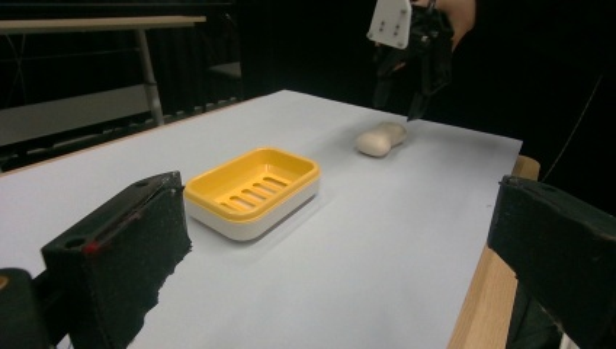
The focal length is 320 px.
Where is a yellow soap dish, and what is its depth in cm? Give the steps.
Pixel: (253, 191)
Edges: (199, 221), (316, 163)
Span in the image = √((316 − 199)² + (221 − 163)²) = 131 px
True span ≈ 13.6 cm
Depth = focal length × true span ÷ span in the image = 320 × 13.6 ÷ 131 = 33.2 cm
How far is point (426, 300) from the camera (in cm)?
23.9
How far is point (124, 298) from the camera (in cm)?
6.5
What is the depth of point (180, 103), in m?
2.27
